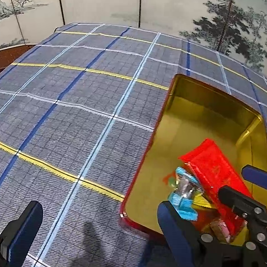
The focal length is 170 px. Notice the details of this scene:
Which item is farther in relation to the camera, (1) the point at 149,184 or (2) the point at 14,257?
(1) the point at 149,184

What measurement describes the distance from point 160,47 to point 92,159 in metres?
0.381

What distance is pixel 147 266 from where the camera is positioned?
13.9 cm

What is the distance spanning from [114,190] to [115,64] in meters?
0.275

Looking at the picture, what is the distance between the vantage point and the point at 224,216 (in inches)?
5.87

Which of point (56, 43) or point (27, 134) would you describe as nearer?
point (27, 134)

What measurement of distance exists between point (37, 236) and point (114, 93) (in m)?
0.244

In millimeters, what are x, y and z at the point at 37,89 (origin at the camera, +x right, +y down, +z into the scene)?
(-178, -91, 286)

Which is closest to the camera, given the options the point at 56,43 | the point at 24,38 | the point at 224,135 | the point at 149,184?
the point at 149,184

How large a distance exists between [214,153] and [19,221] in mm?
202

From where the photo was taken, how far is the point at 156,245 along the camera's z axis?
154mm

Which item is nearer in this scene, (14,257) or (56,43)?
(14,257)

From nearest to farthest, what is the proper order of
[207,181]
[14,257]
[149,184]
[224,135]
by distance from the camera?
1. [14,257]
2. [207,181]
3. [149,184]
4. [224,135]

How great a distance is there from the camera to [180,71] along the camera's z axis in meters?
0.367

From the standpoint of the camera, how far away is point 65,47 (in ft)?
1.322

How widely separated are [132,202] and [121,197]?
0.046ft

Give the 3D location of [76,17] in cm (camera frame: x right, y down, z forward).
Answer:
(-32.6, -78.6, 90.3)

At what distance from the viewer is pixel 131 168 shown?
0.207 m

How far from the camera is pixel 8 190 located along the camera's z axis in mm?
165

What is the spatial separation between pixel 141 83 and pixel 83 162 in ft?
0.612

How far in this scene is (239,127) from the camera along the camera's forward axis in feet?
0.910

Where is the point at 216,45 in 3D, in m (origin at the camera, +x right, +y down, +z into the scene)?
(0.514, -0.533, 0.849)

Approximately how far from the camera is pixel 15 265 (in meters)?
0.048
